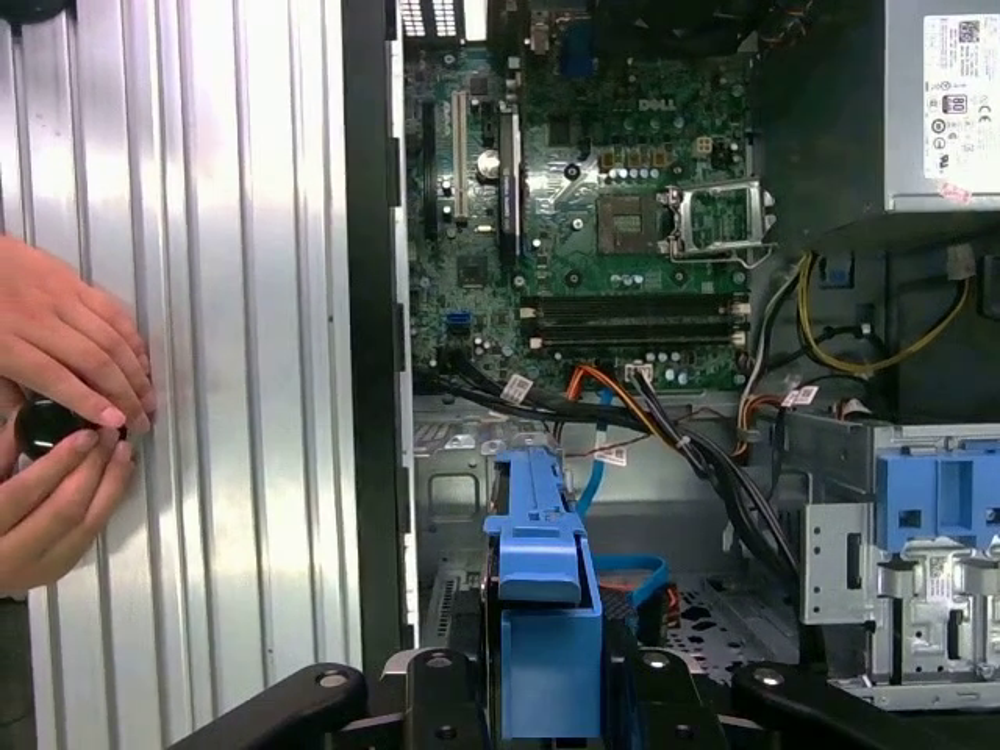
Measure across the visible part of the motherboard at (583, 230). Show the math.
Real size ≈ 20.8 cm
Edges: (583, 60), (583, 361)
Size in the image = 361 - 60 = 301 px
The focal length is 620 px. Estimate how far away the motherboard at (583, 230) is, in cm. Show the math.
Depth = focal length × real size / size in the image = 620 × 20.8 / 301 = 42.8 cm
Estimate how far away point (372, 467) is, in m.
0.285
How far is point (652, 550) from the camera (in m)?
0.468
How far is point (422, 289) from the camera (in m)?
0.435
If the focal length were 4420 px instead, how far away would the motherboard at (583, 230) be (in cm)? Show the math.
Depth = focal length × real size / size in the image = 4420 × 20.8 / 301 = 305.4 cm
